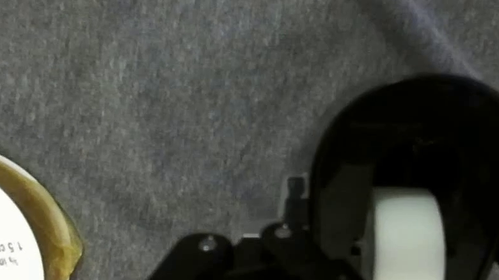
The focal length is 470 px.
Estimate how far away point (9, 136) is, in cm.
21.3
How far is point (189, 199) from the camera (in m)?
0.22
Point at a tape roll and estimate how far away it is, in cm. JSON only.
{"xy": [405, 215], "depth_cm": 15.2}
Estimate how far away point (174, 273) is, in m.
0.10
